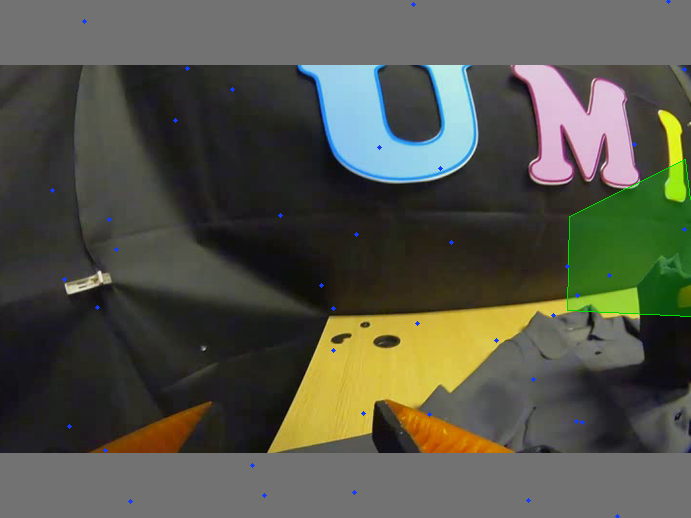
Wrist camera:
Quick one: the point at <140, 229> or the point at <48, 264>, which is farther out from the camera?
the point at <140, 229>

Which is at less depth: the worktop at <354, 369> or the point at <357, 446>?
the point at <357, 446>

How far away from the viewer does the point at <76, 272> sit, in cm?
42.0 centimeters

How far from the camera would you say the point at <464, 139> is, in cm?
51.2 centimeters

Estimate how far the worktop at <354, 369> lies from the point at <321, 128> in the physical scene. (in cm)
49.2 centimeters

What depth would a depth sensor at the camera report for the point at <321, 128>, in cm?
51.4 centimeters

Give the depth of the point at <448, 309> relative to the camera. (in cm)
70.1 centimeters

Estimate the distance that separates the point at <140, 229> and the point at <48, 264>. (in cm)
21.0 centimeters

